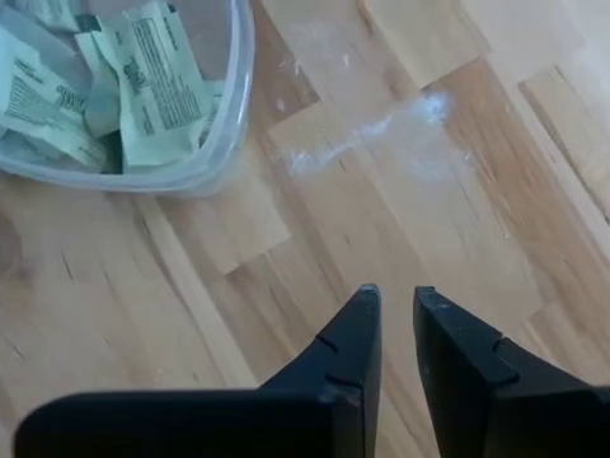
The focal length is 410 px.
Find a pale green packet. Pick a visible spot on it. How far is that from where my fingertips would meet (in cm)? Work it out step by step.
Where the fingertips would meet: pixel (402, 300), depth ≈ 10.9 cm
Pale green packet: pixel (142, 40), depth ≈ 15.6 cm
Forward = object depth − fingertip depth = 15.6 − 10.9 = 4.7 cm
Right of the fingertips ≈ -9.4 cm
Down from the fingertips ≈ -9.1 cm
Total distance = √(forward² + right² + down²) = √(4.7² + (-9.4)² + (-9.1)²) = 13.9 cm
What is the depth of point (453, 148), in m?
0.197
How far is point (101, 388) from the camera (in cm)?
17.0
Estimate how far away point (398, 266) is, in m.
0.187
